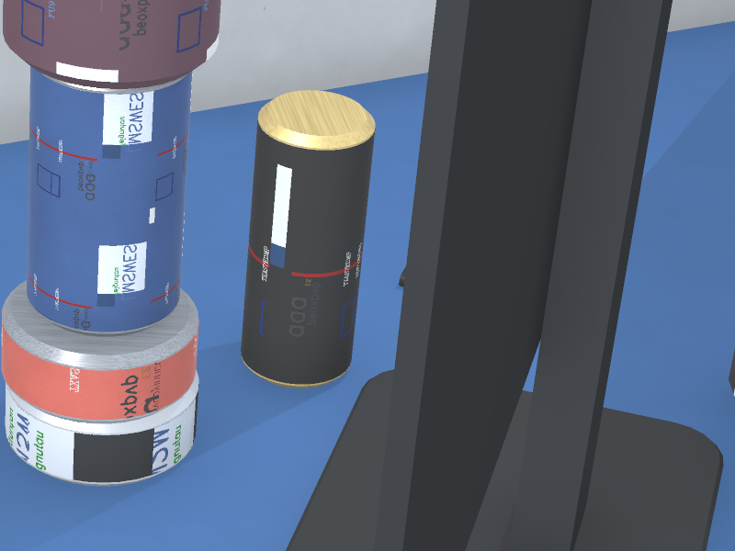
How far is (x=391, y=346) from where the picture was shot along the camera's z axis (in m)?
1.124

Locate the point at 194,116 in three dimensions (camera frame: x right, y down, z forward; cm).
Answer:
(-9.9, -9.1, 131.5)

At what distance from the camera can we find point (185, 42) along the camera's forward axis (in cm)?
90.7

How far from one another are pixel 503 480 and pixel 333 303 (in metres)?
0.117

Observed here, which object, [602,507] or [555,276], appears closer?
[555,276]

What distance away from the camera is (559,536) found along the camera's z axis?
95.1 cm

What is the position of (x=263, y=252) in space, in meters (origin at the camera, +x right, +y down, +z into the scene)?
(-0.048, -0.011, 1.052)

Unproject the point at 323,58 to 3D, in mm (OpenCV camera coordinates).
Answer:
(-25, -127, 1347)

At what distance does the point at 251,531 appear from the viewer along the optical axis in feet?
3.240

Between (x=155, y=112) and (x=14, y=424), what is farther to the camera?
(x=14, y=424)

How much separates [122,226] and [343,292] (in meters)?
0.147

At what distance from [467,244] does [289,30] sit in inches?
27.72

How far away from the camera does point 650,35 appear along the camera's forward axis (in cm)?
83.4

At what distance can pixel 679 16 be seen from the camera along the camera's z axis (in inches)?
57.99

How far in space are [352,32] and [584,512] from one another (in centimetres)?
43.5

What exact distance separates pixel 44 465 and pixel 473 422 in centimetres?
31.2

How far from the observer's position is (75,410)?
0.976 meters

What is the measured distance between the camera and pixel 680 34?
1473 millimetres

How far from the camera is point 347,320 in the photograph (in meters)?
1.075

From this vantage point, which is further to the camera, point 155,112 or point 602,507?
point 602,507

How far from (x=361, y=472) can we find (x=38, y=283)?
0.165 m
